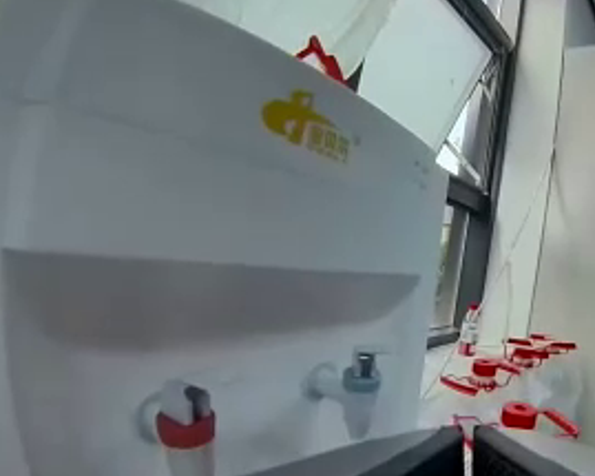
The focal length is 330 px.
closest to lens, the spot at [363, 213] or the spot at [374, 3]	spot at [363, 213]
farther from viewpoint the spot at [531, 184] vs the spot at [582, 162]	spot at [531, 184]
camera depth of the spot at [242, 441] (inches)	8
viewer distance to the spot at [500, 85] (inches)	51
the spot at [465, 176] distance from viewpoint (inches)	55
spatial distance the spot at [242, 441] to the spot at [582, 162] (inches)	56
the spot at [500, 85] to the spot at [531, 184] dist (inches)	21
